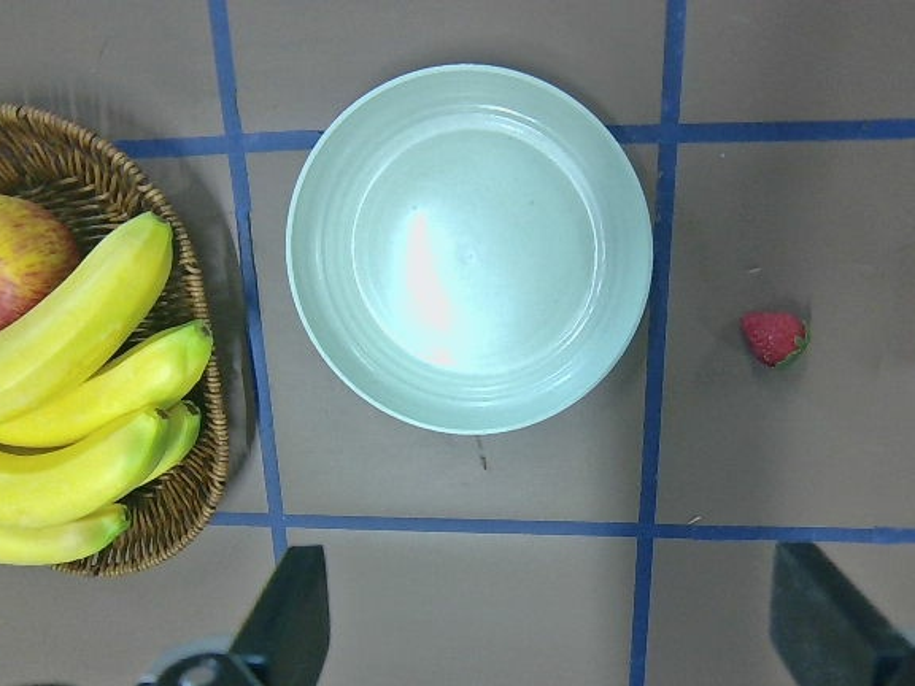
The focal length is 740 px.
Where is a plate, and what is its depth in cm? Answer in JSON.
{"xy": [471, 231], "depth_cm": 41.4}
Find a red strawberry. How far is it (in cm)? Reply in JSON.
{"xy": [777, 334], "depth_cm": 39.6}
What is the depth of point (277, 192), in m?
0.423
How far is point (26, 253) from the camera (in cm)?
38.0
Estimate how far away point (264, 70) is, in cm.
40.3
